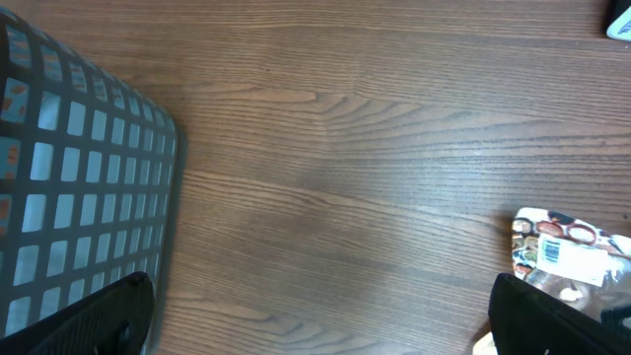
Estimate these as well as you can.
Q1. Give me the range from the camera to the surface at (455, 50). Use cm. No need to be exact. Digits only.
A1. 38

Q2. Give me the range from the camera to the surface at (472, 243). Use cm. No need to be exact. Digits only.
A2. 36

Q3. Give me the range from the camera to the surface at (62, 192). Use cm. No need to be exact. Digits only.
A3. 24

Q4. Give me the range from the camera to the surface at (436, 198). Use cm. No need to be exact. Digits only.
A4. 37

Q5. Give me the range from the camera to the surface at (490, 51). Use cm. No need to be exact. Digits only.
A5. 37

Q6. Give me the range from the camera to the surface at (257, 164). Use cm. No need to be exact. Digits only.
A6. 41

